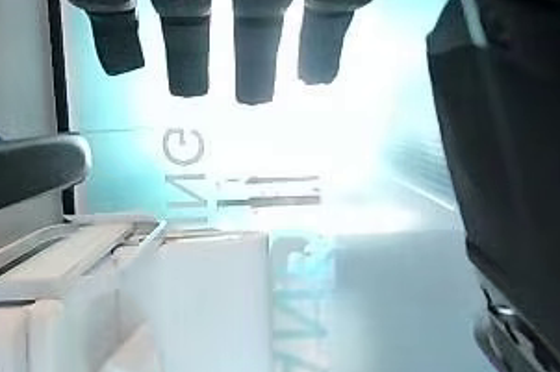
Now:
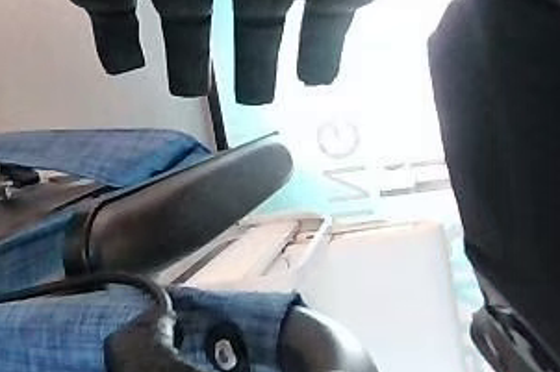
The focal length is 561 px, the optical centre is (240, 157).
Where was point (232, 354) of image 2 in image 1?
out of view
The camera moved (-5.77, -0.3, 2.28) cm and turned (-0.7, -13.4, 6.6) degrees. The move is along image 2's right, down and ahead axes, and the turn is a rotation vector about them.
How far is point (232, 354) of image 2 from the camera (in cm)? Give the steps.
In image 1: out of view, so can't triangulate
Estimated depth ≈ 15.3 cm
